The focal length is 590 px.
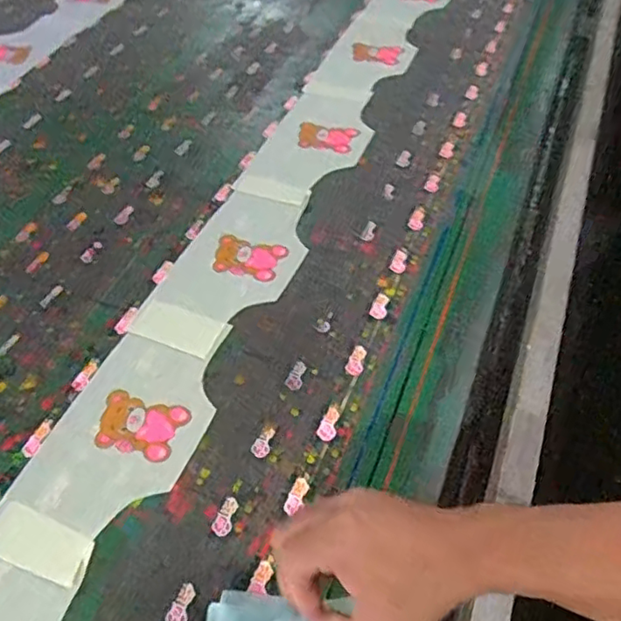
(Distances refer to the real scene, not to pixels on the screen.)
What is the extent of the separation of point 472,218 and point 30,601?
24.19 inches

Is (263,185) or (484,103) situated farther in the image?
(484,103)

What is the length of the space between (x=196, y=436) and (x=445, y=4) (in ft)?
3.201

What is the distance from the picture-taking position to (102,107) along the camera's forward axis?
3.160 feet

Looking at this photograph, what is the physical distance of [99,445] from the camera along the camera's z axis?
55.9cm

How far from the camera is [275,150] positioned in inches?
33.34

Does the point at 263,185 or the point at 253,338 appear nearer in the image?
the point at 253,338

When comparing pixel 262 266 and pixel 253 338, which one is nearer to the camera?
pixel 253 338

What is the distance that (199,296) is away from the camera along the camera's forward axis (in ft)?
2.212

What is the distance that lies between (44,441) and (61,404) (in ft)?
0.133

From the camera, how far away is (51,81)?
1.002 m

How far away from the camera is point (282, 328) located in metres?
0.639

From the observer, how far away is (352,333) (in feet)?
2.066

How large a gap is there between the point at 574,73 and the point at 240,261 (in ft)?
2.314

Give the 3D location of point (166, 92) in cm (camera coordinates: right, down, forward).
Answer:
(-22.7, -34.4, 93.8)

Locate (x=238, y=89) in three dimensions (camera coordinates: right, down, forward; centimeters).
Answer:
(-11.6, -35.5, 95.6)

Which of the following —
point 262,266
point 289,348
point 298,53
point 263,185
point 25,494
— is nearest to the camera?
point 25,494

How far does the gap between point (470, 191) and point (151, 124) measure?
19.00 inches

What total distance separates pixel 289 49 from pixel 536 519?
35.23 inches

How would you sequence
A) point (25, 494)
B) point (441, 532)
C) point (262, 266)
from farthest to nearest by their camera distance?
1. point (262, 266)
2. point (25, 494)
3. point (441, 532)

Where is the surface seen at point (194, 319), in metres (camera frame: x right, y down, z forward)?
(-0.127, 0.010, 0.652)

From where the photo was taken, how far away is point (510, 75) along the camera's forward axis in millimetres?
917

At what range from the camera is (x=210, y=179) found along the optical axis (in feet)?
2.647
